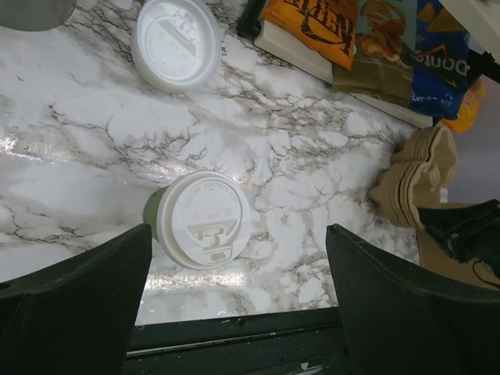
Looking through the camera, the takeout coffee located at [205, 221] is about 26.4 centimetres away.
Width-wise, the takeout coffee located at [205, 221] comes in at 8.5 centimetres.
